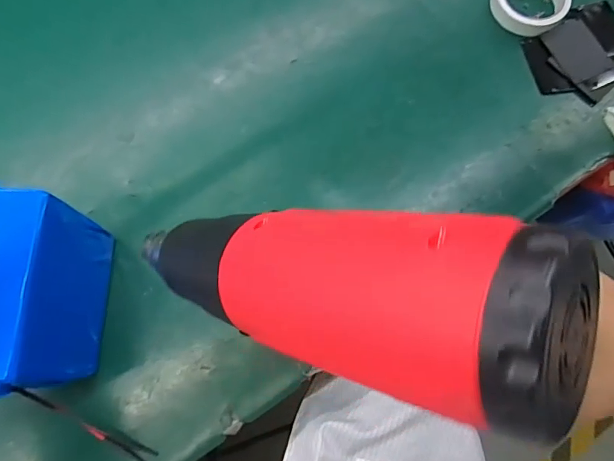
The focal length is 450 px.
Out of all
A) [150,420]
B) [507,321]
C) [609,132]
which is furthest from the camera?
[609,132]

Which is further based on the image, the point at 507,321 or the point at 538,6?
the point at 538,6

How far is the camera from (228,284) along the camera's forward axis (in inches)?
8.64

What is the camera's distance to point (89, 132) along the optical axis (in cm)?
53.2

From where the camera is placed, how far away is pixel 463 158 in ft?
1.69

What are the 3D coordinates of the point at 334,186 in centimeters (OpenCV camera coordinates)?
(3.2, -5.0, 51.3)

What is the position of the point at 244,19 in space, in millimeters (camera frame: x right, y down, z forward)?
(-77, -262, 571)

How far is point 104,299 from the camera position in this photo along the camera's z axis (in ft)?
1.51

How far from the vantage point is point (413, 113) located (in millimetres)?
519

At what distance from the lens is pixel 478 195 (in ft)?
1.65

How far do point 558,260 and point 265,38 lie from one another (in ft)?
1.69

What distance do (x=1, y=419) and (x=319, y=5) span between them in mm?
571

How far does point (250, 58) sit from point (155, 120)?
0.451 feet

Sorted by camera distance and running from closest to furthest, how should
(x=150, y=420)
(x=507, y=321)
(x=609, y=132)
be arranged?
(x=507, y=321) → (x=150, y=420) → (x=609, y=132)

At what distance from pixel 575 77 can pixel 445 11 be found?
0.17 meters

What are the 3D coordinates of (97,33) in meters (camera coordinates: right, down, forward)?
(-0.251, -0.236, 0.555)

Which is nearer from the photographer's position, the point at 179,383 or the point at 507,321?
the point at 507,321

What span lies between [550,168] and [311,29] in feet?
1.07

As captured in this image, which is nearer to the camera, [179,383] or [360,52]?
[179,383]

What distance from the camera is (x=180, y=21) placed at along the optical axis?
1.863 ft

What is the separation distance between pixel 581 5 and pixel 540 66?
0.370ft

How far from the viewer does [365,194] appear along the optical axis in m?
0.51

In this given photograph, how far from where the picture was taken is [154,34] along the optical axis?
0.56 metres
